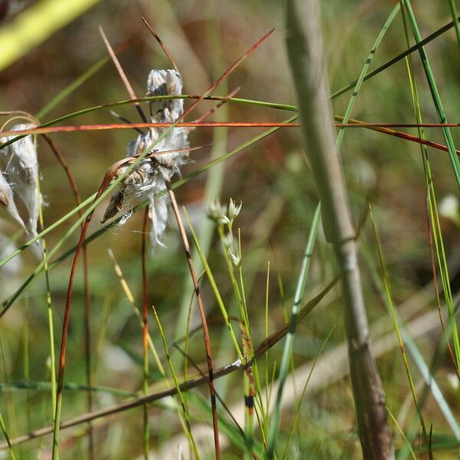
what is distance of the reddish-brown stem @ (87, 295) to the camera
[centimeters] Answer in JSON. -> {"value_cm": 26.7}
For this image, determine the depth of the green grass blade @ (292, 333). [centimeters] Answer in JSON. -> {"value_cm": 20.0}
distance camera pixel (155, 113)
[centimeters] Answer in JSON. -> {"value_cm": 24.5}
